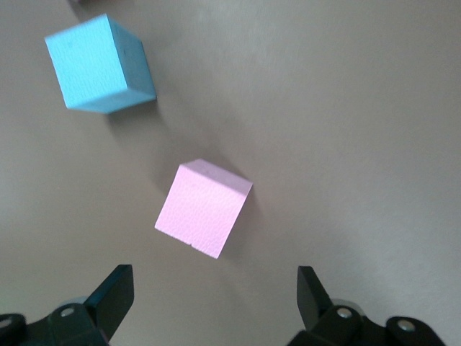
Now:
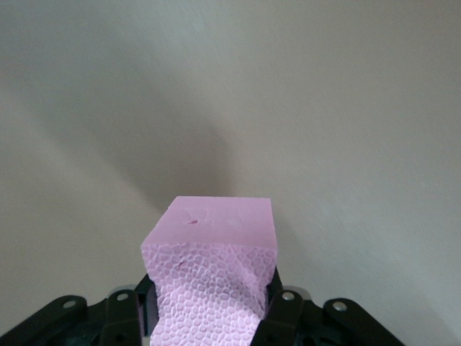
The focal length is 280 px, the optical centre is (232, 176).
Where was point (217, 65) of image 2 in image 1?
[444, 126]
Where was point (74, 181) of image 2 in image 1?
[289, 211]
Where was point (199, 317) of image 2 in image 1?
out of view
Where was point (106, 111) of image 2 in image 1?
[333, 155]
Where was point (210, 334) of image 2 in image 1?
out of view
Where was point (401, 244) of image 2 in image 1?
out of view
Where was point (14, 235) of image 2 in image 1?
[223, 251]
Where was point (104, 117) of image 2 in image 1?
[330, 159]
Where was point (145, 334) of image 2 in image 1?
on the gripper
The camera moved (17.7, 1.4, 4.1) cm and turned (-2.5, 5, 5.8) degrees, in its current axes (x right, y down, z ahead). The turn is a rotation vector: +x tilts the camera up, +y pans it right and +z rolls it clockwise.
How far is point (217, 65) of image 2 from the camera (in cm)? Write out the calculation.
Match in image 1: (444, 126)
Lens distortion: small
With the camera's turn undone = (444, 126) rotated by (2.5, -5, -5.8) degrees = (403, 98)
Shift in x = 403 − 217 = 186 px
Pixels from centre = 403 − 232 = 171 px
Depth = (focal length × move right − pixels from centre × move ahead) ÷ shift = (280 × 17.7 − 171 × 4.1) ÷ 186 = (4956 − 701.1) ÷ 186 = 4254.9 ÷ 186 = 22.9 cm
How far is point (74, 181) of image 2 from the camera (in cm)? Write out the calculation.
Match in image 1: (289, 211)
Lens distortion: small
With the camera's turn undone = (289, 211) rotated by (2.5, -5, -5.8) degrees = (266, 194)
Shift in x = 266 − 74 = 192 px
Pixels from centre = 266 − 232 = 34 px
Depth = (focal length × move right − pixels from centre × move ahead) ÷ shift = (280 × 17.7 − 34 × 4.1) ÷ 192 = (4956 − 139.4) ÷ 192 = 4816.6 ÷ 192 = 25.1 cm
